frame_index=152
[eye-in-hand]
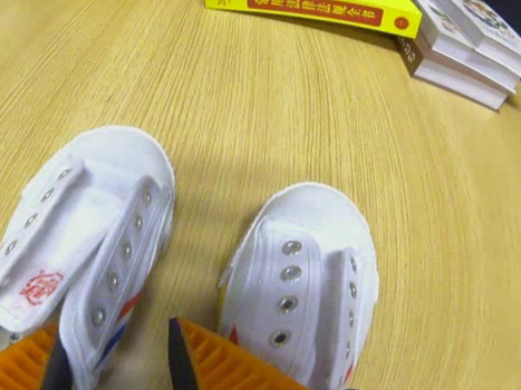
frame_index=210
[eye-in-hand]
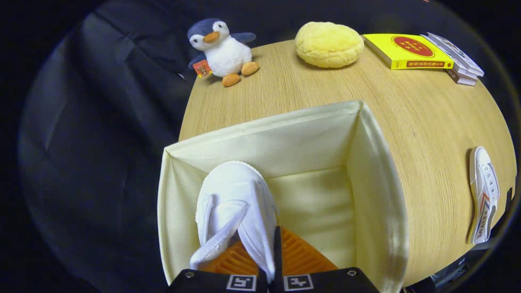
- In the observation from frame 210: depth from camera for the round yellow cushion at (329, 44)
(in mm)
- I'd say 280mm.
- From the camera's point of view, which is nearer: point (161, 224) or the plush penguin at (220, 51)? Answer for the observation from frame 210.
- Point (161, 224), I think.
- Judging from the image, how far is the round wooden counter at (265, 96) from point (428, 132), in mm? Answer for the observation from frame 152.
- ~172mm
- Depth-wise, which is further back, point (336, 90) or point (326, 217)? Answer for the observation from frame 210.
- Probably point (336, 90).
